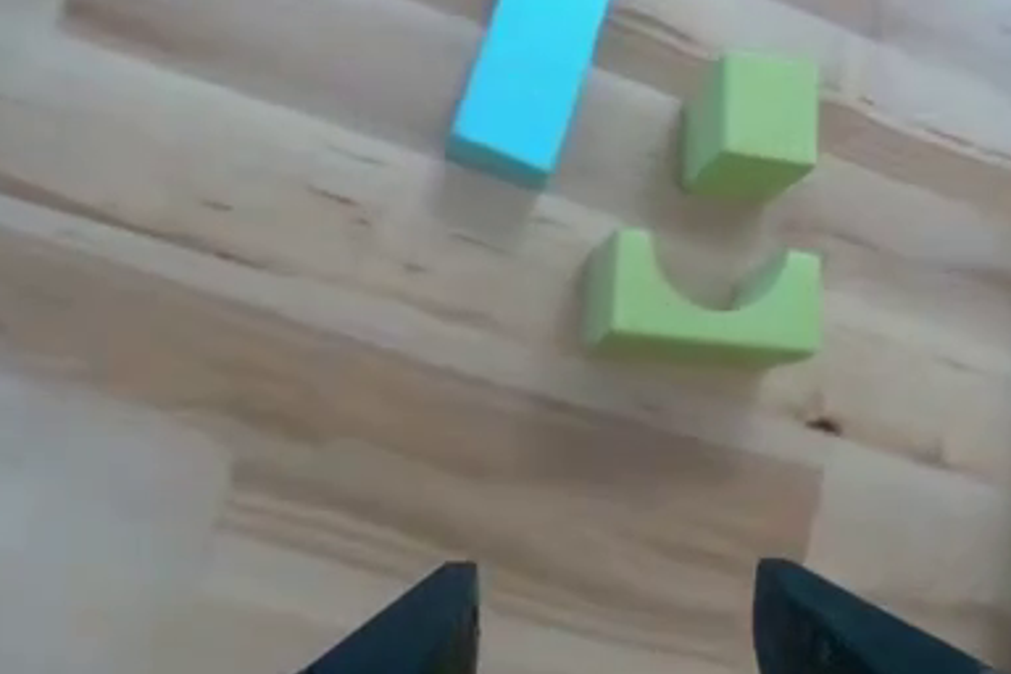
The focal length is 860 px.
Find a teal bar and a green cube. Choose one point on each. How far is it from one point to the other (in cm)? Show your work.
Teal bar: pixel (535, 72), depth ≈ 24.0 cm
Green cube: pixel (751, 119), depth ≈ 23.9 cm
Gap across the image ≈ 6.2 cm
Depth gap = 24.0 − 23.9 = 0.1 cm
Distance = √(gap across the image² + depth gap²) = √(6.2² + 0.1²) = 6.2 cm
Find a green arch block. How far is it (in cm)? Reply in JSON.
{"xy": [704, 333], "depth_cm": 23.3}
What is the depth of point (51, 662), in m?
0.218
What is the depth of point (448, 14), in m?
0.253
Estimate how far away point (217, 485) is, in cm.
23.0
